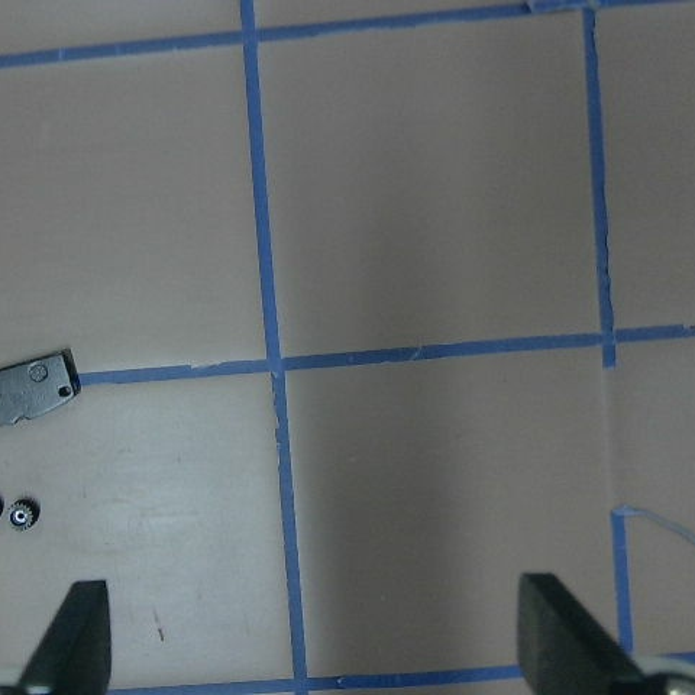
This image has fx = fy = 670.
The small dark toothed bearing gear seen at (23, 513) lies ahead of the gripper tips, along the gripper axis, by thirty-three centimetres.
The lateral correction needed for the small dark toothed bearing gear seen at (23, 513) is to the left.
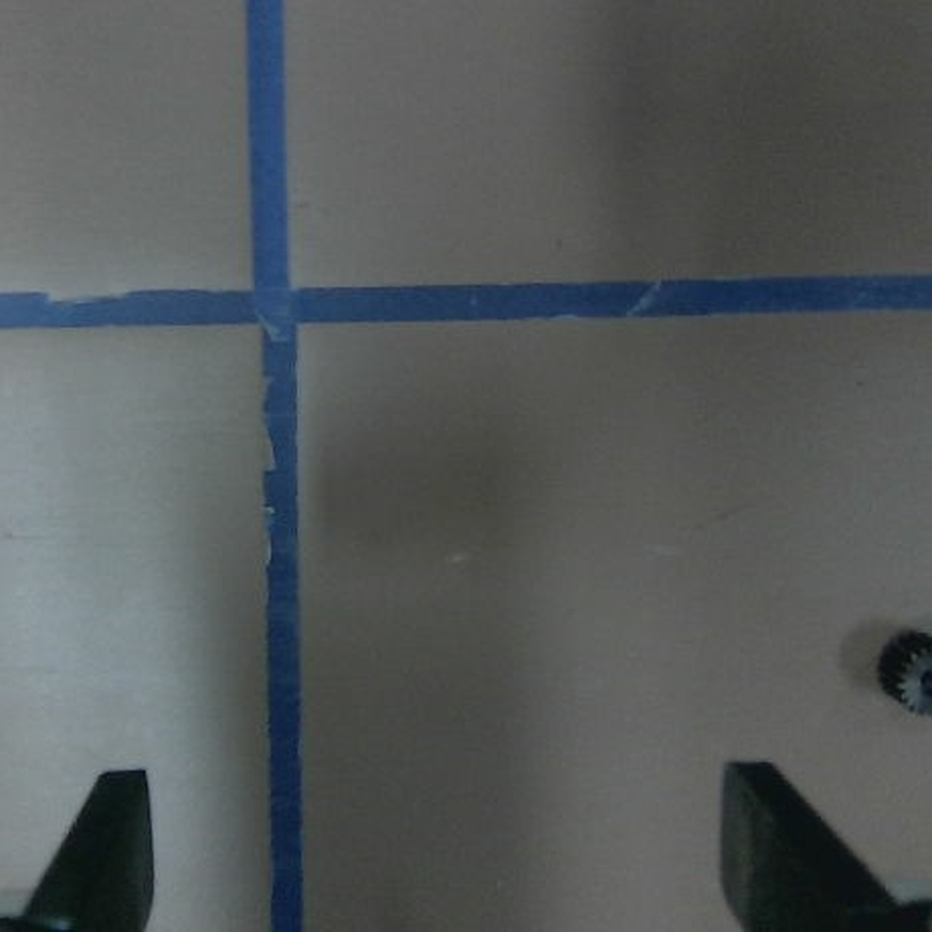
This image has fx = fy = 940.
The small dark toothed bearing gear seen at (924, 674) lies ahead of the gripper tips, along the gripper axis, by eleven centimetres.
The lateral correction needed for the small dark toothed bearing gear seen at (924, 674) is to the right.
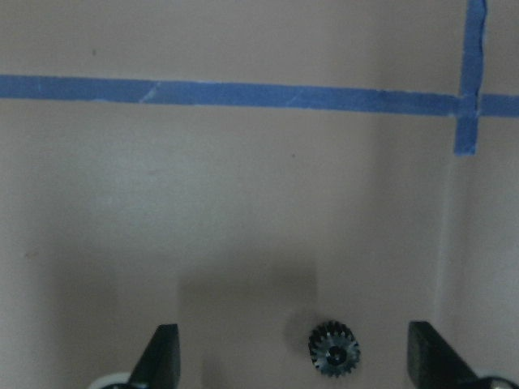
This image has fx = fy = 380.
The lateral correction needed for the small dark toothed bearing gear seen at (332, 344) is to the right.
